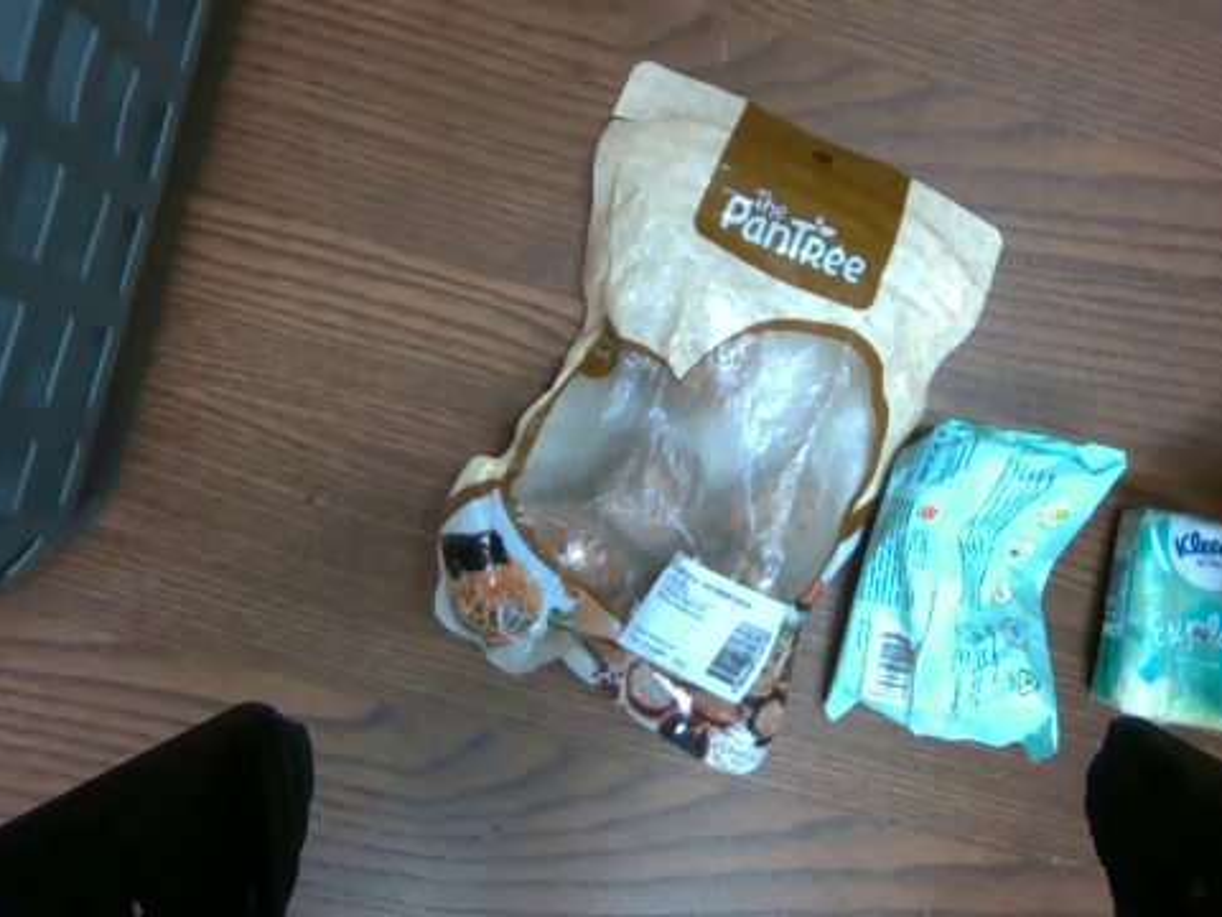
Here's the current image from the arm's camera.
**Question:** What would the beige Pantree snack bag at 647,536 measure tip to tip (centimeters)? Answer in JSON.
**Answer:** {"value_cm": 21}

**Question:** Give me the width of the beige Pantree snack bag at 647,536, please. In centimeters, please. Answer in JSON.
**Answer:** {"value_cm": 12}

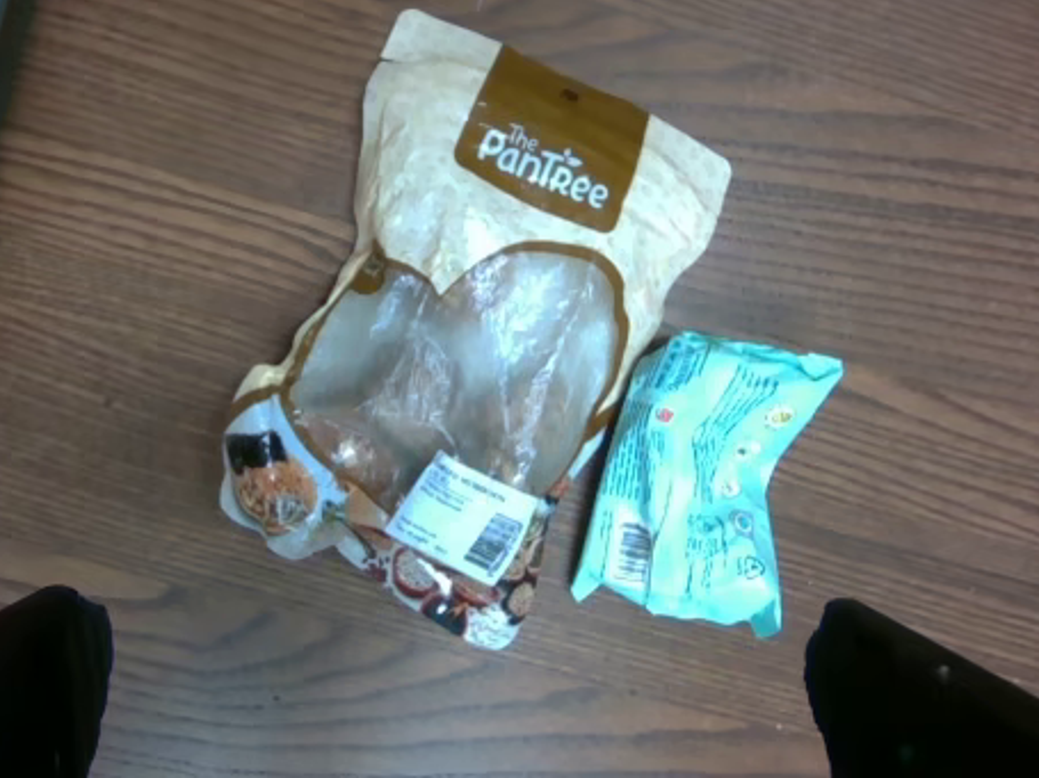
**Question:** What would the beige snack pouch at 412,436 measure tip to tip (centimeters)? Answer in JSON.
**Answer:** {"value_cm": 21}

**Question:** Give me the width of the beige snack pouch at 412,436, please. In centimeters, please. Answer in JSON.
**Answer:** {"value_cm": 12}

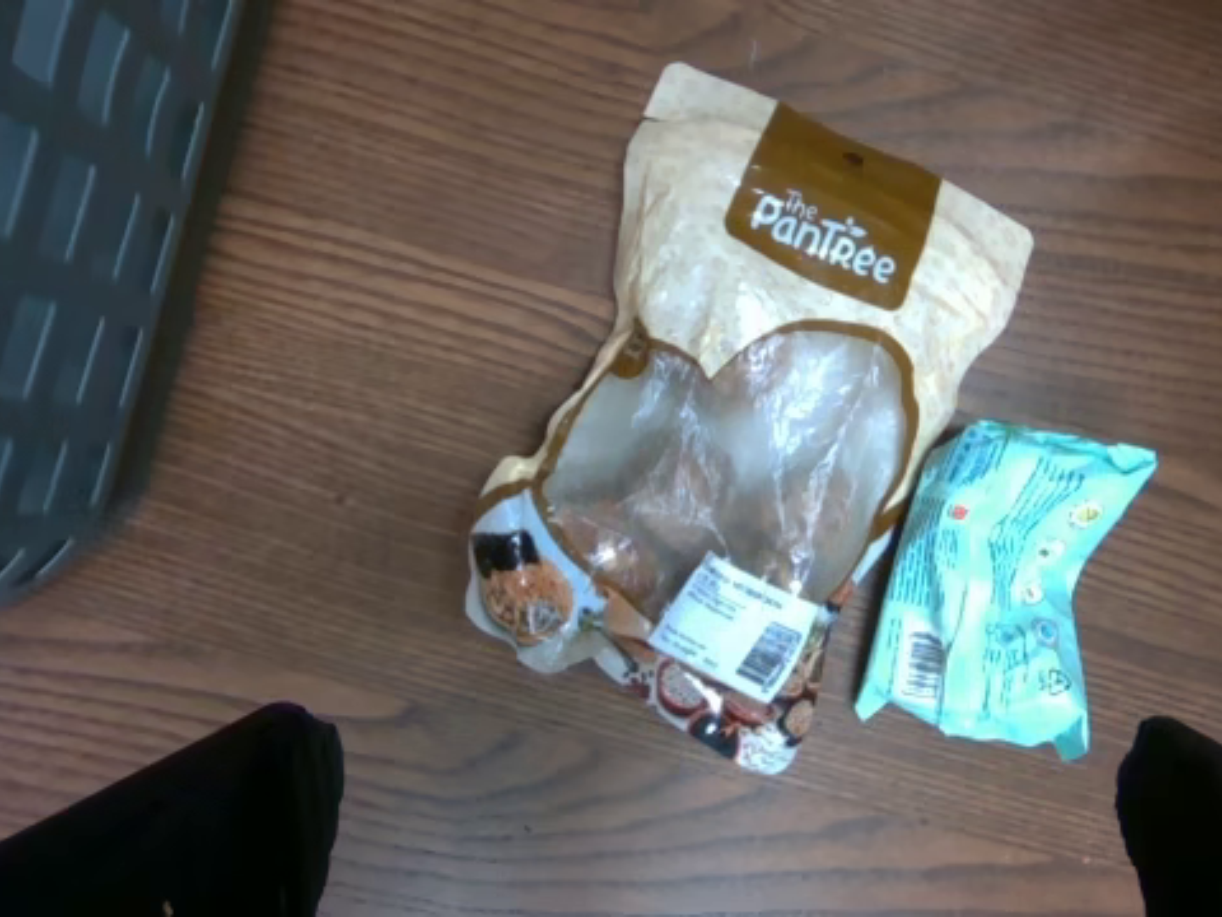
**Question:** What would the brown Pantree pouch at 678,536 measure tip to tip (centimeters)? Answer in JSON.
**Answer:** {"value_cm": 21}

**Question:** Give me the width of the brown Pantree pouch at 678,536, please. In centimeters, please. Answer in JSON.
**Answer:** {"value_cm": 12}

